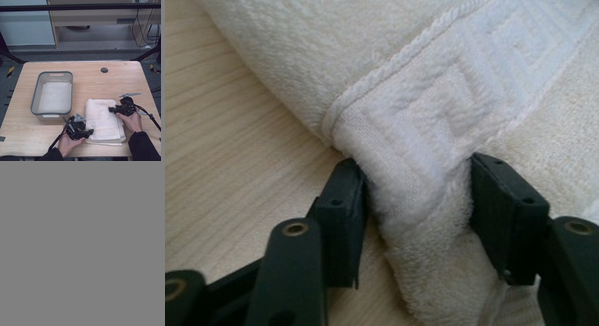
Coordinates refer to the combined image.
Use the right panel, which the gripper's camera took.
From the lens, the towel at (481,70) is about 10cm away.
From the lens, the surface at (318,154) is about 11cm away.
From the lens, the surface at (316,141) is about 12cm away.
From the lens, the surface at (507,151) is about 10cm away.
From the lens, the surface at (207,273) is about 9cm away.
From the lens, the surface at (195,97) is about 11cm away.
